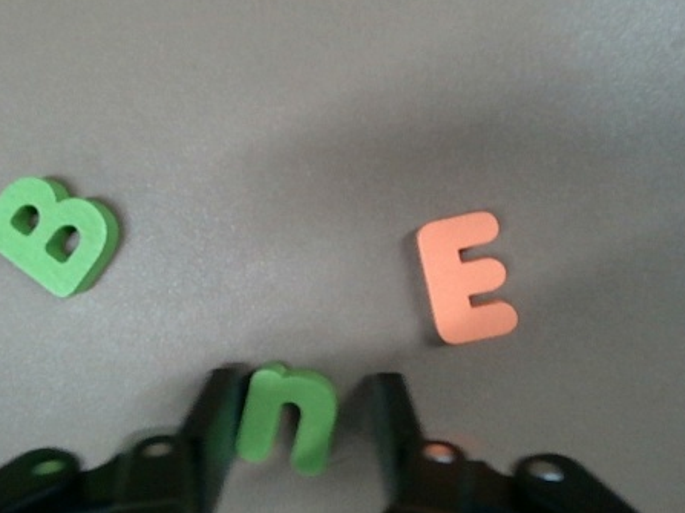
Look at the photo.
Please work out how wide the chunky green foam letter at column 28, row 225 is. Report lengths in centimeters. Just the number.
2.3

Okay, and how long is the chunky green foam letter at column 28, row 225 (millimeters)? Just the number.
33

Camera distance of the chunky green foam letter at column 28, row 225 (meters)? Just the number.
0.160

